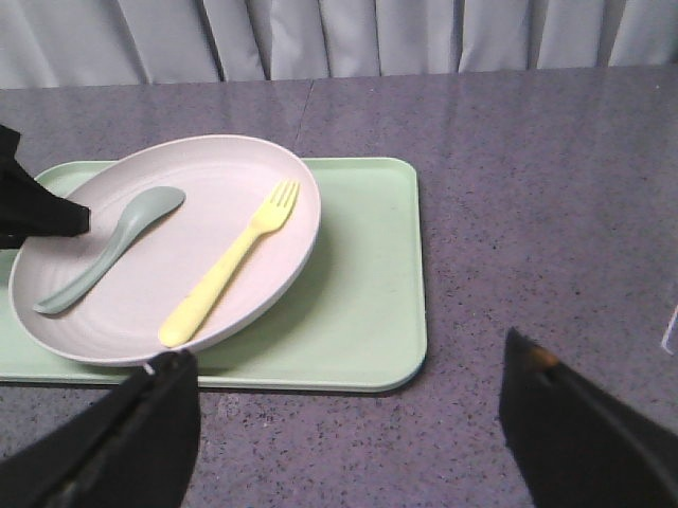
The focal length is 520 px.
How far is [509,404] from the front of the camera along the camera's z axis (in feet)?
0.363

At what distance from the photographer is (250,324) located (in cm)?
36.6

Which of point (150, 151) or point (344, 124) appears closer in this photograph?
point (150, 151)

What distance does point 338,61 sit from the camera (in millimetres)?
708

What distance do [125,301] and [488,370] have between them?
262mm

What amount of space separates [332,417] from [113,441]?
0.241 metres

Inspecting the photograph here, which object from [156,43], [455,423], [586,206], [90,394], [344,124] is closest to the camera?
[455,423]

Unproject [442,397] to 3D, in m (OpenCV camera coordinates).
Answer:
(0.064, 0.093, 0.312)

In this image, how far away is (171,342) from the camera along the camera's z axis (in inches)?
13.81

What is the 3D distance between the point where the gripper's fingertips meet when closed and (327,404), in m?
0.208

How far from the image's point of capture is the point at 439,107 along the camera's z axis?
618 millimetres

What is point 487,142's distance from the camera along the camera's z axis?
0.545 meters

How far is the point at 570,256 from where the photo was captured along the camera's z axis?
399mm

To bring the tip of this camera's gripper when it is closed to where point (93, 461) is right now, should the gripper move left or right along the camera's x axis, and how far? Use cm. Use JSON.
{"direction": "left", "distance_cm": 3.7}

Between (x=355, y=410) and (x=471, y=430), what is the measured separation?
6.7 cm

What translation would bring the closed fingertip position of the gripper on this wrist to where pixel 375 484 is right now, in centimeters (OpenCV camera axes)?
(1.8, 9.5, 15.9)

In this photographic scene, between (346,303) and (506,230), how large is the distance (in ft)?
0.502

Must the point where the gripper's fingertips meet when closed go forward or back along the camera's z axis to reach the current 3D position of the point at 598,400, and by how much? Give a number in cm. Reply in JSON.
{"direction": "back", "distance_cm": 3.1}

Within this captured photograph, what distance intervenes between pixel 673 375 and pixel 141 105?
64.4cm

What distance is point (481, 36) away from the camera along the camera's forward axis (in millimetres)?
668

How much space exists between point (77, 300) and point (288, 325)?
0.163 m

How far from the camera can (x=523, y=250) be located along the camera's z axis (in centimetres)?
40.8

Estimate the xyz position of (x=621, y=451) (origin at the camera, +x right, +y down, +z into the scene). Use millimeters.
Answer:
(39, 29, 72)

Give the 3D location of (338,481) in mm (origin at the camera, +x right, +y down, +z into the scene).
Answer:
(2, 127, 278)

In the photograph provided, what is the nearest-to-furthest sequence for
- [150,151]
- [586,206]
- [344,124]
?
[586,206]
[150,151]
[344,124]

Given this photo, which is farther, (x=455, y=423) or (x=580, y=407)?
(x=455, y=423)
